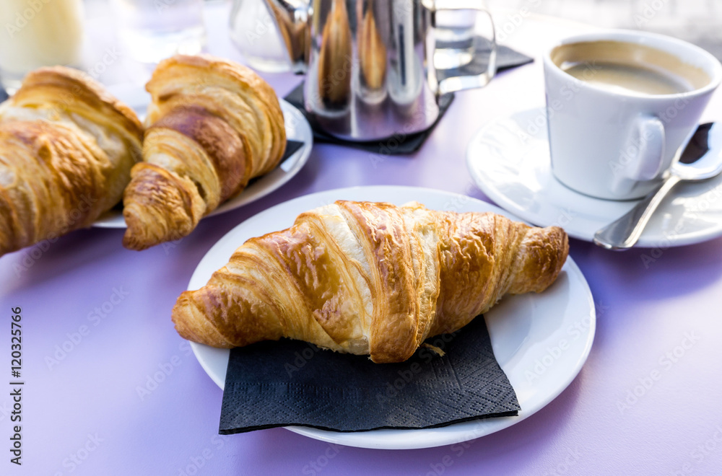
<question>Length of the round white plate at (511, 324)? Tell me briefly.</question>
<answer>16.6 cm, roughly.</answer>
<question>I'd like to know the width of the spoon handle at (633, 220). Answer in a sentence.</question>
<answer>I'd estimate 1.1 cm.</answer>
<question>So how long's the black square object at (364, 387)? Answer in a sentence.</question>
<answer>I'd put the black square object at (364, 387) at 11.3 cm.</answer>
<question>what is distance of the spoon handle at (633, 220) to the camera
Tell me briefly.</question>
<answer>Approximately 35.7 cm.</answer>
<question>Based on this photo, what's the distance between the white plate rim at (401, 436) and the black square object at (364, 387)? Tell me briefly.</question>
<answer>Straight line: 3.1 cm.</answer>
